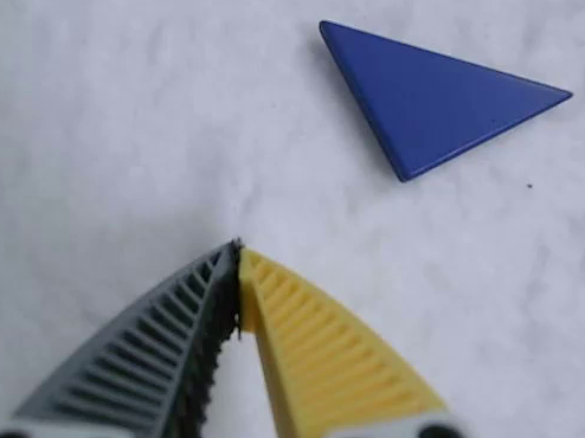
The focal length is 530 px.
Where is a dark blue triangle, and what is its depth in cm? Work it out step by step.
Position in the image: (436, 101)
Edge pixels: (410, 180), (446, 56)
Size in the image = √((446 - 410)² + (180 - 56)²) = 129 px
True size ≈ 3.2 cm
Depth = focal length × true size / size in the image = 530 × 3.2 / 129 = 13.1 cm
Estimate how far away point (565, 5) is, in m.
0.14
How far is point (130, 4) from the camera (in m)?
0.15
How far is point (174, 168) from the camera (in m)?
0.14
